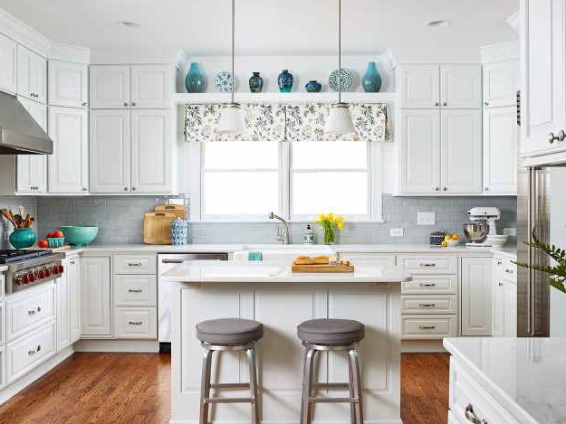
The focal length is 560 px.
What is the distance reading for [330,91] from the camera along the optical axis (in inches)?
223

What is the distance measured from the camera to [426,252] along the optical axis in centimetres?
509

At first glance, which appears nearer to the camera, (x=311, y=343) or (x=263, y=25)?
(x=311, y=343)

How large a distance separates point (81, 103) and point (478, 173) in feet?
12.4

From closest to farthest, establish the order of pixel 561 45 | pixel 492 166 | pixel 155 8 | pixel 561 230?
pixel 561 45 < pixel 561 230 < pixel 155 8 < pixel 492 166

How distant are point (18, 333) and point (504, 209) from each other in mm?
4530

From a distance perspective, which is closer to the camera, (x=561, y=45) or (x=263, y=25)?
(x=561, y=45)

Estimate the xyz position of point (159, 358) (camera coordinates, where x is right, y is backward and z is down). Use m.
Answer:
(-1.08, -4.96, 1.29)

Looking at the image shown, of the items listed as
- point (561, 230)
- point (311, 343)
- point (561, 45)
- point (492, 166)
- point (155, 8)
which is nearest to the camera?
point (561, 45)

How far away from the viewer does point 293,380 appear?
3405mm

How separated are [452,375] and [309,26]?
3460 mm

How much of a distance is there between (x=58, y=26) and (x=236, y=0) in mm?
1632

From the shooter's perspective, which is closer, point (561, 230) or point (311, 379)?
point (561, 230)

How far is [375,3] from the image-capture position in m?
4.08

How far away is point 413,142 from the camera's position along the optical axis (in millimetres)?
5343

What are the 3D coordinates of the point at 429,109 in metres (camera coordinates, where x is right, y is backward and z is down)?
(1.40, -5.33, -0.97)

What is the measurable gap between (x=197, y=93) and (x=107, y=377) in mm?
2728

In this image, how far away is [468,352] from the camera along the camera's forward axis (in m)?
1.82

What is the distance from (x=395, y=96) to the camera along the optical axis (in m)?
5.46

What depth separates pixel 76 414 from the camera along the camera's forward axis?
3.62 metres

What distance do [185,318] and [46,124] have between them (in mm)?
2622

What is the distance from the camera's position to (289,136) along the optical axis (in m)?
5.54

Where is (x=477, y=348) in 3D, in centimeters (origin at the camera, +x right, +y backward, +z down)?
(64, -186, 45)
